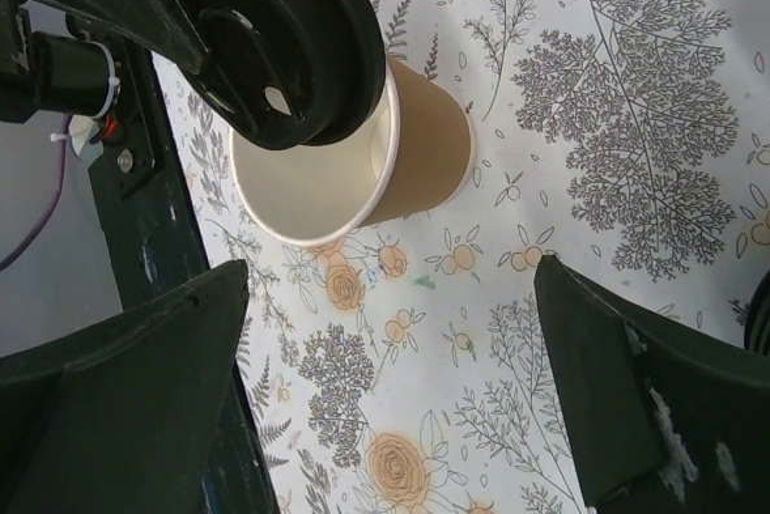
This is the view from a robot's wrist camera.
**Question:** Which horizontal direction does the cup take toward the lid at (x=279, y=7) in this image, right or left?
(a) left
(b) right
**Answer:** (a) left

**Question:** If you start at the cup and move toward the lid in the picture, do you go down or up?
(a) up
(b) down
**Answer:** (a) up

